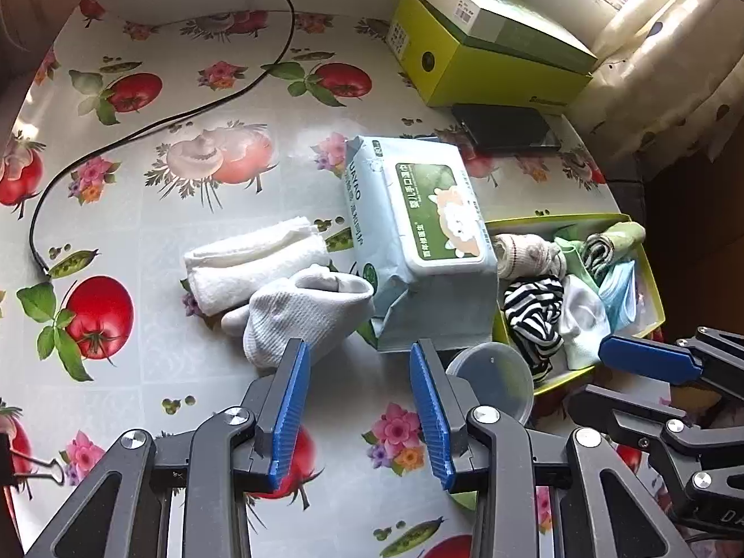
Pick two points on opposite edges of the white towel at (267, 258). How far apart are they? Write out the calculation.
Physical size ≈ 10.4 cm
Endpoints: (190, 287), (322, 238)
Size in the image = √((322 - 190)² + (287 - 238)²) = 141 px
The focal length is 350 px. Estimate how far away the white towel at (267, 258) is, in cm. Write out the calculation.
Depth = focal length · physical size / size in the image = 350 · 10.4 / 141 = 25.8 cm
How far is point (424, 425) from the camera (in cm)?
9.3
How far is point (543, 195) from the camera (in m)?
0.375
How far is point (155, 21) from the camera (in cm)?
33.9
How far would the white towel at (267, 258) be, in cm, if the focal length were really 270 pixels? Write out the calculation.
Depth = focal length · physical size / size in the image = 270 · 10.4 / 141 = 19.9 cm
